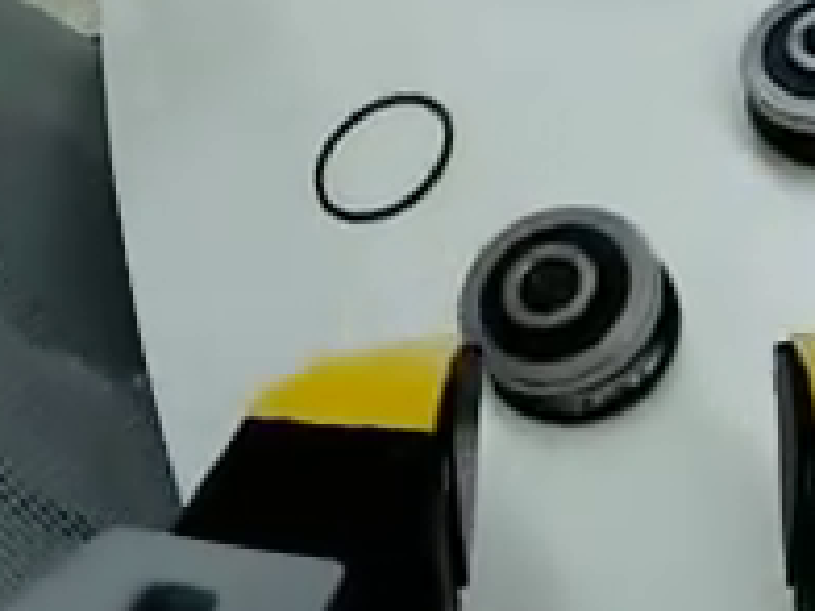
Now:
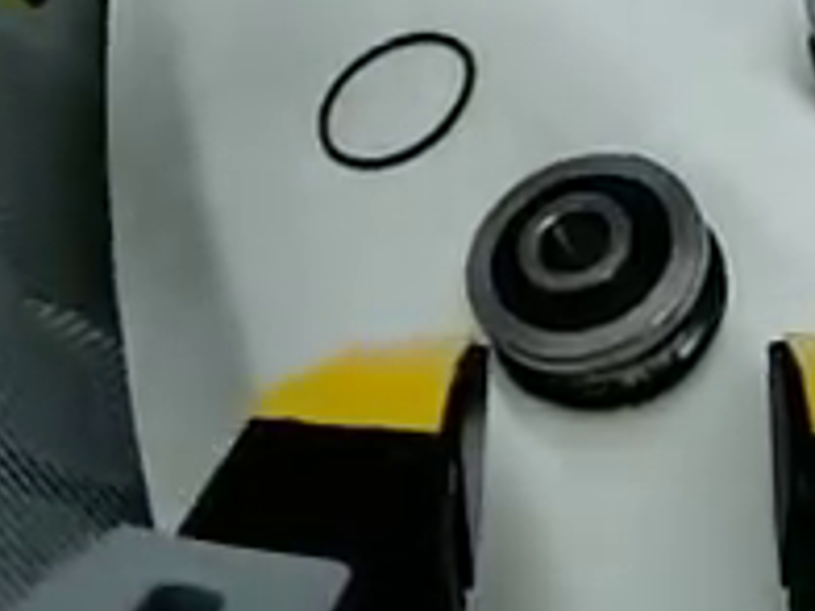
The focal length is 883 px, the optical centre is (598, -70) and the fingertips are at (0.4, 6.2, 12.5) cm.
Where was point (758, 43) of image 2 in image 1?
[702, 100]
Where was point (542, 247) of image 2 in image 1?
[521, 290]
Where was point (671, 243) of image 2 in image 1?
[630, 282]
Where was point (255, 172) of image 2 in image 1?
[257, 226]
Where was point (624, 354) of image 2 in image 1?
[596, 376]
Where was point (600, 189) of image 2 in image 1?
[569, 238]
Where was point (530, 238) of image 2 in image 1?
[510, 283]
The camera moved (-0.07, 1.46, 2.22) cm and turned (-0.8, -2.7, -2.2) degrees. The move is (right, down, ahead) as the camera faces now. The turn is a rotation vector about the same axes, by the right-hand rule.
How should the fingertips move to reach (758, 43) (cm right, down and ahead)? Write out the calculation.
Match in image 1: (702, 100)
Lens distortion: small
Without the rotation = (702, 100) rotated by (0.8, 2.7, 2.2) degrees = (738, 93)
Shift in y = 93 − 43 = 50 px
Pixels from centre = 93 − (-70) = 163 px
Depth = (focal length × move down − pixels from centre × move ahead) ÷ shift = (883 × 1.46 − 163 × 2.22) ÷ 50 = (1289.18 − 361.86) ÷ 50 = 927.32 ÷ 50 = 18.5 cm
Right of the camera = (x − centre x) × depth ÷ focal length = (758 − 598) × 18.5 ÷ 883 = 3.4 cm
Down from the camera = (y − centre y) × depth ÷ focal length = (43 − (-70)) × 18.5 ÷ 883 = 2.4 cm
Offset = (right, down, depth) − fingertips = (3.4, 2.4, 18.5) − (0.4, 6.2, 12.5) = (3.0, -3.8, 6.0) cm
Is that point where the fingertips would close? no
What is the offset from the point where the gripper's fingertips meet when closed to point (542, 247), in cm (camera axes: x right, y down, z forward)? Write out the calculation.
Match in image 1: (521, 290)
Lens distortion: too large to triangulate
Depth by eye ≈ 13.7 cm
Right of the camera ≈ -0.9 cm
Down from the camera ≈ 5.2 cm
Offset = (right, down, depth) − fingertips = (-0.9, 5.2, 13.7) − (0.4, 6.2, 12.5) = (-1.3, -1.0, 1.2) cm
Is that point where the fingertips would close? maybe
